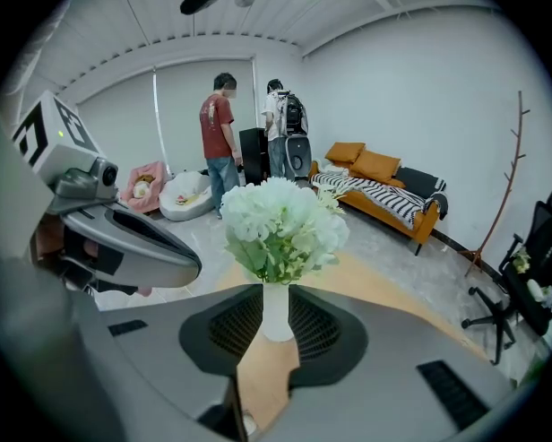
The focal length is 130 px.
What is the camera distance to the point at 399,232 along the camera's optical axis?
117.9 centimetres

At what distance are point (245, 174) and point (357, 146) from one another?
1768mm

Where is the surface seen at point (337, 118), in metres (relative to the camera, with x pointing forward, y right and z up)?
(1.777, 0.998, 1.658)

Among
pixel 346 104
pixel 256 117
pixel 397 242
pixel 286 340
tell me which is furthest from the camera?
pixel 256 117

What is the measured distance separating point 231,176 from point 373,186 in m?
1.584

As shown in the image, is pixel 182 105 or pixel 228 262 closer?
pixel 228 262

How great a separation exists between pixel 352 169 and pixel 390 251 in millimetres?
1148

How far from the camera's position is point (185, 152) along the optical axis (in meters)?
2.002

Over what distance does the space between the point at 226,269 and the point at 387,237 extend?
1567mm

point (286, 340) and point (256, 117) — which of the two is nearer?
point (286, 340)

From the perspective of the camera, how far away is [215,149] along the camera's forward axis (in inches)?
48.95

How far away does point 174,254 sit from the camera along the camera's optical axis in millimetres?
86

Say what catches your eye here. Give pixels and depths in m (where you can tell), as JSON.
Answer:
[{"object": "orange sofa", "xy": [397, 224], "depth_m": 0.988}, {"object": "slim white vase", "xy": [275, 310]}]

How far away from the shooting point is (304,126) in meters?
1.375

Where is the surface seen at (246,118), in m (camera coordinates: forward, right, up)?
(2.156, -0.549, 1.915)

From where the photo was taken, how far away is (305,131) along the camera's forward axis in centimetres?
139.9

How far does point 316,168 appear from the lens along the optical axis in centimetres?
191.1

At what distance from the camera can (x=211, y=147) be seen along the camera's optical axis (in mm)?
1238
